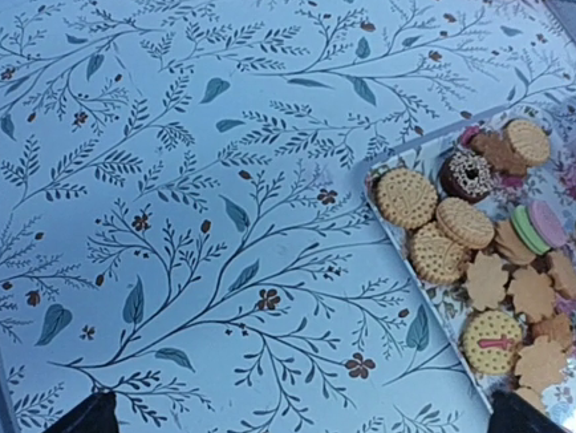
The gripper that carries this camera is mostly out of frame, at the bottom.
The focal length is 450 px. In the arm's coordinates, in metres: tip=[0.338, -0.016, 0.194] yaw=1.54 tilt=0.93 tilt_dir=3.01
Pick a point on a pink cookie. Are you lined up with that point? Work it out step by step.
Pink cookie: at (543, 219)
Going straight down, the gripper lands at: (266, 416)
Offset right in the image ≈ 0.216 m
Offset up in the image ≈ 0.136 m
Image right, in the arm's axes = (cos(yaw), sin(yaw)) = (cos(1.54), sin(1.54)) = (0.031, 1.000)
Image up, in the arm's axes = (-sin(yaw), cos(yaw)) = (-1.000, 0.031)
Move = offset right × image right + offset up × image up = 0.216 × (0.031, 1.000) + 0.136 × (-1.000, 0.031) = (-0.129, 0.220) m
New position = tip + move = (0.338, -0.016) + (-0.129, 0.220) = (0.209, 0.204) m
Distance to move = √((-0.129)² + 0.220²) = 0.255 m
Lined up (within 0.02 m)? 0.255 ≥ 0.02, so no
